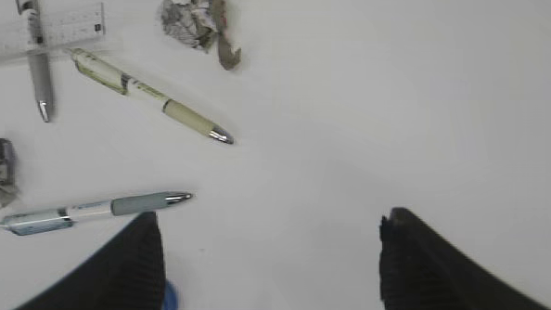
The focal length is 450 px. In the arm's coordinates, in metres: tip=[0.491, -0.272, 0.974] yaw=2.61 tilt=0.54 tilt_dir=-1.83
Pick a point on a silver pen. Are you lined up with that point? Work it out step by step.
Silver pen: pixel (35, 33)
Where the gripper would land: (310, 190)
Error right in the image ≈ -0.203 m
Error up in the image ≈ 0.117 m
Image right, in the arm's axes = (cos(yaw), sin(yaw)) = (cos(2.61), sin(2.61)) = (-0.862, 0.507)
Image up, in the arm's axes = (-sin(yaw), cos(yaw)) = (-0.507, -0.862)
Move = error right * image right + error up * image up = -0.203 * (-0.862, 0.507) + 0.117 * (-0.507, -0.862) = (0.116, -0.204) m
New position = tip + move = (0.491, -0.272) + (0.116, -0.204) = (0.607, -0.476) m
Length of the move = sqrt(0.116^2 + (-0.204)^2) = 0.235 m
Lined up (within 0.02 m)? 0.235 >= 0.02, so no
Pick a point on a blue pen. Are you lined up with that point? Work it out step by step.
Blue pen: pixel (91, 209)
Where the gripper would land: (310, 190)
Error right in the image ≈ -0.152 m
Error up in the image ≈ -0.012 m
Image right, in the arm's axes = (cos(yaw), sin(yaw)) = (cos(2.61), sin(2.61)) = (-0.862, 0.507)
Image up, in the arm's axes = (-sin(yaw), cos(yaw)) = (-0.507, -0.862)
Move = error right * image right + error up * image up = -0.152 * (-0.862, 0.507) + (-0.012) * (-0.507, -0.862) = (0.137, -0.067) m
New position = tip + move = (0.491, -0.272) + (0.137, -0.067) = (0.628, -0.339) m
Length of the move = sqrt(0.137^2 + (-0.067)^2) = 0.153 m
Lined up (within 0.02 m)? 0.153 >= 0.02, so no
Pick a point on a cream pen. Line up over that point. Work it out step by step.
Cream pen: pixel (152, 95)
Where the gripper would land: (310, 190)
Error right in the image ≈ -0.111 m
Error up in the image ≈ 0.068 m
Image right, in the arm's axes = (cos(yaw), sin(yaw)) = (cos(2.61), sin(2.61)) = (-0.862, 0.507)
Image up, in the arm's axes = (-sin(yaw), cos(yaw)) = (-0.507, -0.862)
Move = error right * image right + error up * image up = -0.111 * (-0.862, 0.507) + 0.068 * (-0.507, -0.862) = (0.061, -0.115) m
New position = tip + move = (0.491, -0.272) + (0.061, -0.115) = (0.552, -0.387) m
Length of the move = sqrt(0.061^2 + (-0.115)^2) = 0.130 m
Already lined up (within 0.02 m)? 0.130 >= 0.02, so no
